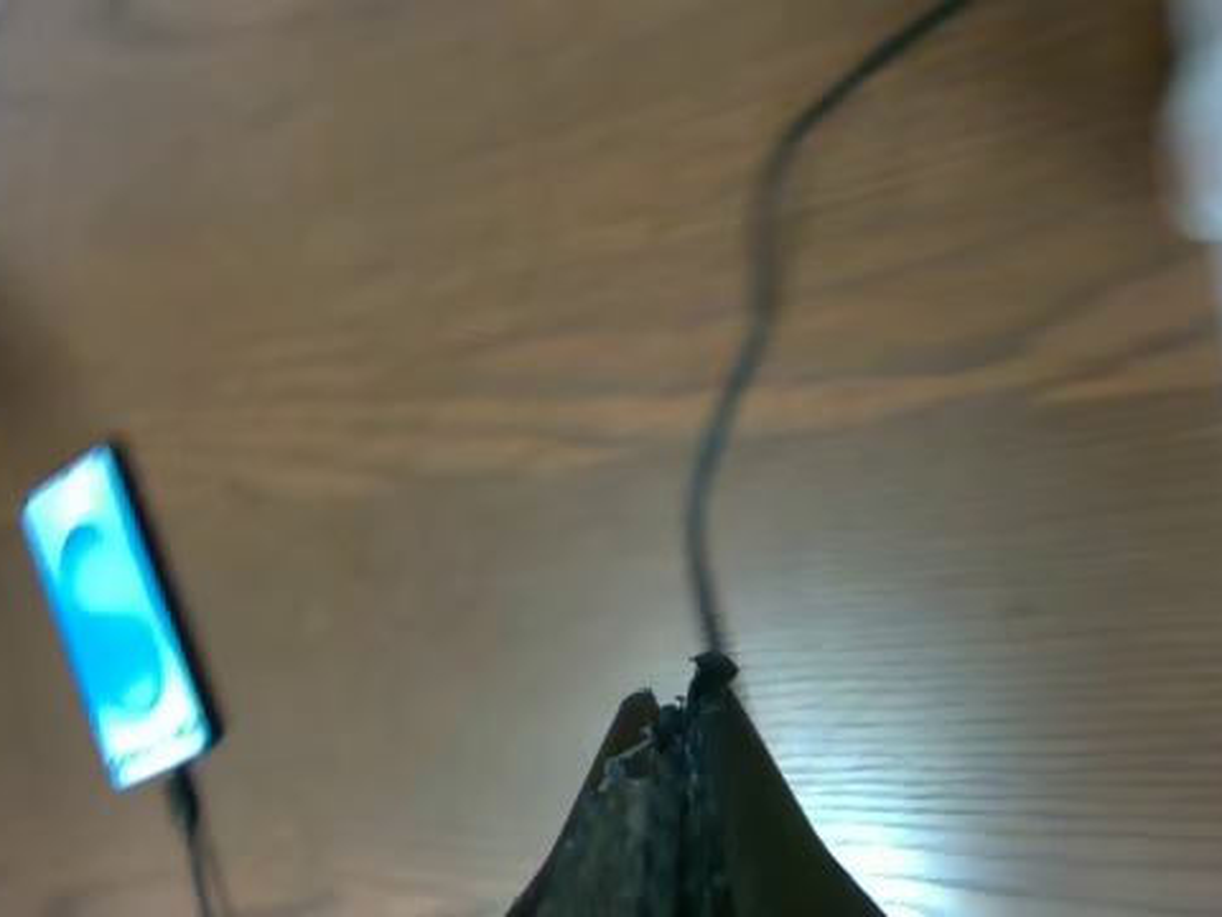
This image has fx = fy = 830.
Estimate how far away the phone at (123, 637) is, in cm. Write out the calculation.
Actual span: about 15.8 cm
Endpoints: (62, 468), (171, 770)
Span in pixels = sqrt((171 - 62)^2 + (770 - 468)^2) = 321 px
Distance = focal length * actual span / span in pixels = 830 * 15.8 / 321 = 40.9 cm
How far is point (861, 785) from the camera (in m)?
0.287
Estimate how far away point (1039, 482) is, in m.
0.264
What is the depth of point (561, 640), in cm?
32.5
